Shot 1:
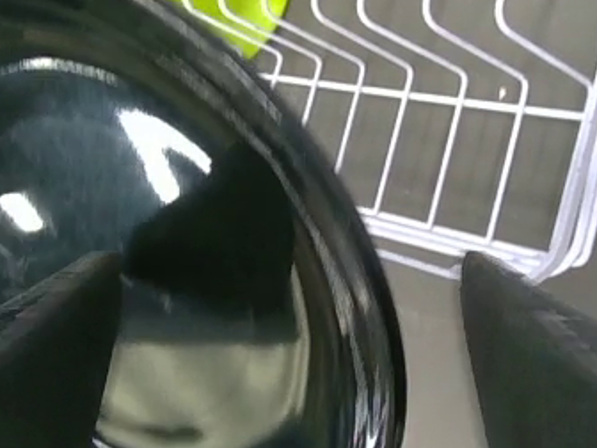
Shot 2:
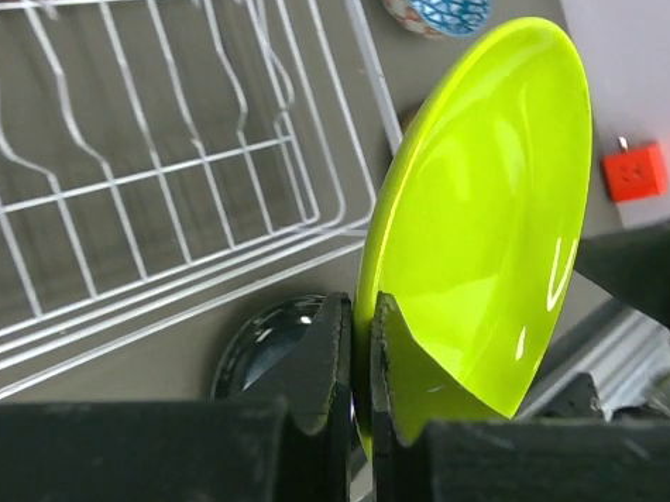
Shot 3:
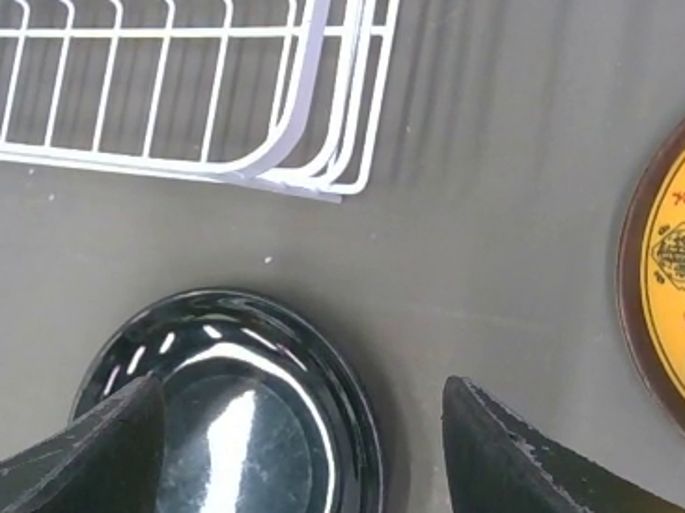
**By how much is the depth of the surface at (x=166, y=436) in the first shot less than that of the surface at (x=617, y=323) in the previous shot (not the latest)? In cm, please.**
50.0

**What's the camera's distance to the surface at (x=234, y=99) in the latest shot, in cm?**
32.8

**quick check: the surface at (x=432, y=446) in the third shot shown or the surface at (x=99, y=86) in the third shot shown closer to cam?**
surface at (x=432, y=446) in the third shot shown

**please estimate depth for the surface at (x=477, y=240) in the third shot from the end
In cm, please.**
33.7

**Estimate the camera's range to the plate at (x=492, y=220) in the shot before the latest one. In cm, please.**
21.3

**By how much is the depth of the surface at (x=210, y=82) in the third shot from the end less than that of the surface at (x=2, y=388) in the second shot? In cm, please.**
19.9

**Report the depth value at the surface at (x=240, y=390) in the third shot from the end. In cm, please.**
15.0

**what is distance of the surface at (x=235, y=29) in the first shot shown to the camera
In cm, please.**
40.8

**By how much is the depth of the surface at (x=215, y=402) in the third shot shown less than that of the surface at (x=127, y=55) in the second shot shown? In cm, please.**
5.3

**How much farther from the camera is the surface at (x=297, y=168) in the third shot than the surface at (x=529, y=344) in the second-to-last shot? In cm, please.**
7.7

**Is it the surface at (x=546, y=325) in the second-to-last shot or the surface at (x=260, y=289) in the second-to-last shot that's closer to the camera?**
surface at (x=546, y=325) in the second-to-last shot

